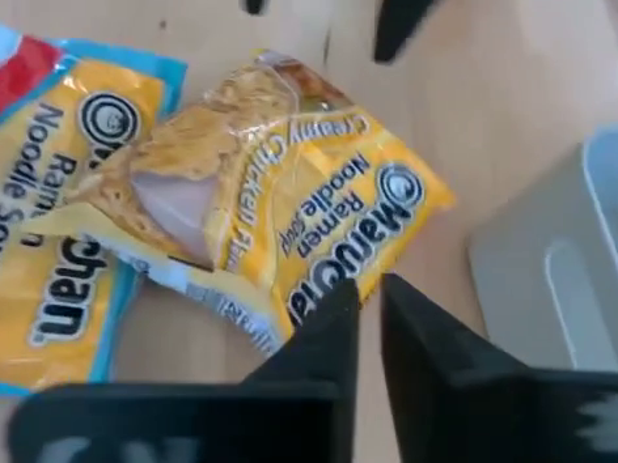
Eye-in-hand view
**Question:** Next: depth of point (282, 103) minus depth of point (439, 376). Use cm. Reply in plain English.
**Answer:** Looks like 11.2 centimeters.

**Question:** Has point (283, 106) got more than 20 centimeters of space between it and the camera? Reply YES or NO.
**Answer:** NO

**Question:** Give the depth of point (240, 171) relative to the camera. Use cm. Reply in plain English.
**Answer:** That's 14.9 centimeters.

**Question:** what depth is point (469, 370) at
Use cm. Reply in plain English.
**Answer:** It's about 6.0 centimeters away.

**Question:** What's the z-distance of point (579, 247) from the camera (cm)? Reply in plain English.
**Answer:** About 16.2 centimeters.

**Question:** Give me the depth of point (109, 338). Use cm. Reply in plain English.
**Answer:** Roughly 14.0 centimeters from the viewpoint.

**Question:** Work out how far point (439, 376) is from point (579, 247). Use cm. Reply in plain English.
**Answer:** About 13.5 centimeters.

**Question:** Calculate the distance from point (240, 171) to point (282, 103). Use cm. Reply in plain English.
**Answer:** approx 4.1 centimeters

